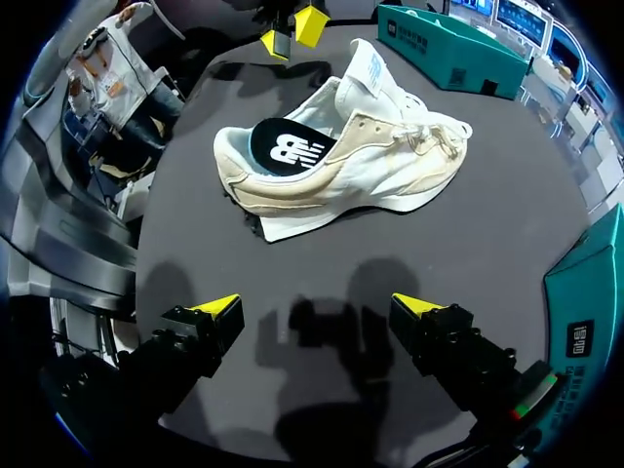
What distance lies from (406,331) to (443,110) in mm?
372

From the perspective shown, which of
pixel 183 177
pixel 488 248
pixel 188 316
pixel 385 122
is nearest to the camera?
pixel 188 316

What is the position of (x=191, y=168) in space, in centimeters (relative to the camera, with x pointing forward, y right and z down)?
(30.3, -21.6, -9.7)

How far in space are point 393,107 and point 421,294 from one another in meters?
0.17

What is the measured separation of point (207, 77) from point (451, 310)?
0.80 meters

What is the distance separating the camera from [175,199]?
28.1 cm

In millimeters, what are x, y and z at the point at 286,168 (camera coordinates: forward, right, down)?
(173, -26, -49)

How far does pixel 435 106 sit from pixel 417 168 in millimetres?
228

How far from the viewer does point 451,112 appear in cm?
27.6

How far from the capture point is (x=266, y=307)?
0.20 m

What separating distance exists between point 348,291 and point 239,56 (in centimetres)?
82.3

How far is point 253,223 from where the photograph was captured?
241mm

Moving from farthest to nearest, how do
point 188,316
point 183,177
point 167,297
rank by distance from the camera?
point 183,177, point 167,297, point 188,316

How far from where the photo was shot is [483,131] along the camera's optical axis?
9.95 inches

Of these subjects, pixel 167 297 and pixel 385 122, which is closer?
pixel 385 122

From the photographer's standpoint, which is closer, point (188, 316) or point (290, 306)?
point (188, 316)

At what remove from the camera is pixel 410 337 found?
78 millimetres

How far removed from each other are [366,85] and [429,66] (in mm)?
393

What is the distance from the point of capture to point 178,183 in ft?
0.96

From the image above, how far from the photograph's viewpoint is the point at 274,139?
0.17 metres

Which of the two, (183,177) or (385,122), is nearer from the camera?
(385,122)

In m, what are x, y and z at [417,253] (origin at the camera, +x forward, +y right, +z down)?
(0.200, 0.107, 0.031)

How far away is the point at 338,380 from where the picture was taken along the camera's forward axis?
16.1cm
